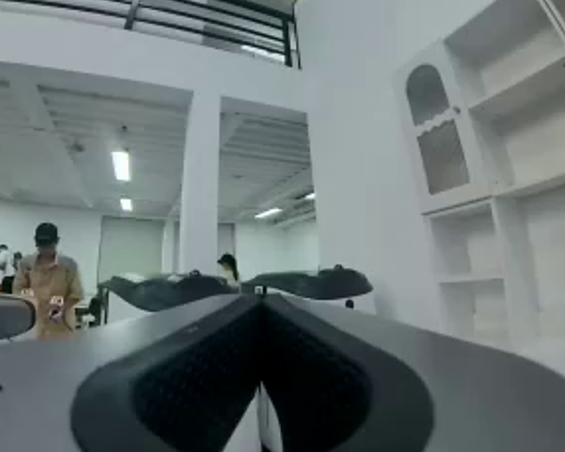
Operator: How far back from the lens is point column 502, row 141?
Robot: Looks like 102.1 centimetres.
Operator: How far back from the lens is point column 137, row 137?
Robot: Looks like 313.9 centimetres.
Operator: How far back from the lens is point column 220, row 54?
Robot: Looks like 210.1 centimetres.
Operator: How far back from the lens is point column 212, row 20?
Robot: Looks like 233.5 centimetres.
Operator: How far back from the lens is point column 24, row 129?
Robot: Looks like 267.0 centimetres.
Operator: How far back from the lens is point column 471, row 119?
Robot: Looks like 91.7 centimetres.
